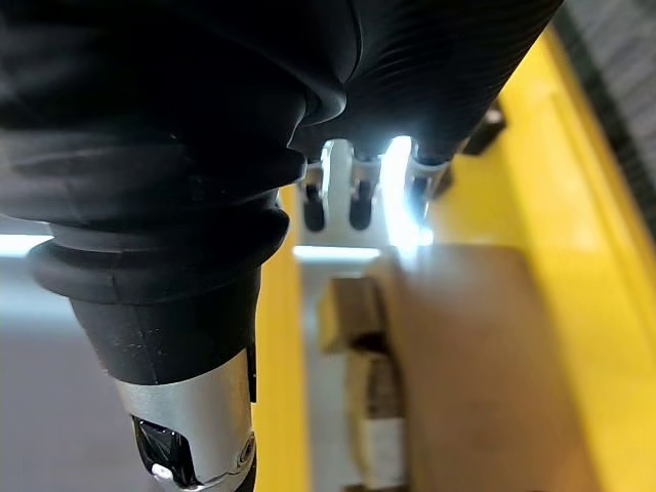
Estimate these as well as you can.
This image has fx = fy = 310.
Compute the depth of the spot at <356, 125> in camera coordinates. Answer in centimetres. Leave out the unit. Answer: 8.9
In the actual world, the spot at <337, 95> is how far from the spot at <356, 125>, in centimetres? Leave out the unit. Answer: 2.9
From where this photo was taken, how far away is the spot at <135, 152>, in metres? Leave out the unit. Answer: 0.047
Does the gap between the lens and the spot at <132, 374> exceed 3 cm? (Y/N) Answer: Y
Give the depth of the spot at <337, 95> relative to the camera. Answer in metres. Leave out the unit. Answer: 0.062
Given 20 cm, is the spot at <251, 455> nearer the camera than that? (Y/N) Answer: Y
